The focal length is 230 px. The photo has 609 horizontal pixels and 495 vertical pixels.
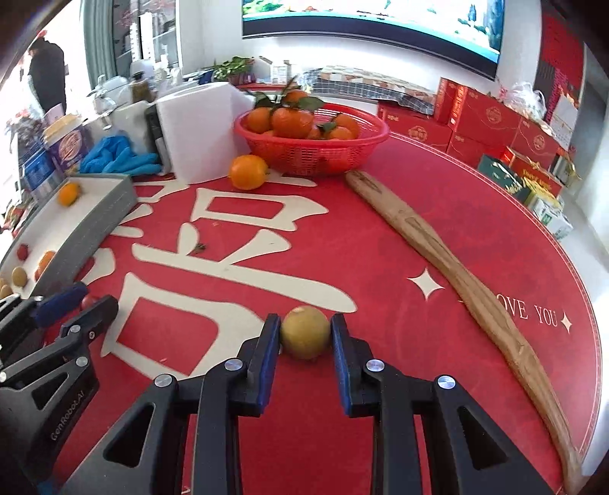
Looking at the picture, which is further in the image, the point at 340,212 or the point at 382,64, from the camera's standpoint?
the point at 382,64

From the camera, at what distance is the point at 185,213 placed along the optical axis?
0.629 feet

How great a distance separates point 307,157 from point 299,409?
191 mm

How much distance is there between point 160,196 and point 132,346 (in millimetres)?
165

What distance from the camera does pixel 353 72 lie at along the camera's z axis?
115.2 cm

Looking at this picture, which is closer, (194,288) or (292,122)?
(194,288)

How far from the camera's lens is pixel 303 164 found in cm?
20.6

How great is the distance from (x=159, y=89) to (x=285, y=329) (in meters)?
0.341

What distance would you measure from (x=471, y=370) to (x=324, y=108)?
33.9 centimetres

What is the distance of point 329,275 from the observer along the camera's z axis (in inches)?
6.05

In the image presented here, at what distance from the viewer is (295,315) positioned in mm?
107

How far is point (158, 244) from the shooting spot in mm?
167

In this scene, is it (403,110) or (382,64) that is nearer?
(403,110)

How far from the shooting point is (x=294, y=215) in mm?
191

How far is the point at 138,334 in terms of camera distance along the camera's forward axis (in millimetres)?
118

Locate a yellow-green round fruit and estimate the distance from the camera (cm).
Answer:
[306,337], 10.0 cm

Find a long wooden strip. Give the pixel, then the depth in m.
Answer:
(457, 262), 0.153 m

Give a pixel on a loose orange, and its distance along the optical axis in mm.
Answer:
(248, 171), 193 mm

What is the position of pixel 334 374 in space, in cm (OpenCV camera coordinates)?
(1.5, 6.0, 11.3)

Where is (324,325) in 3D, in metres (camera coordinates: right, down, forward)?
(0.008, 0.030, 0.106)
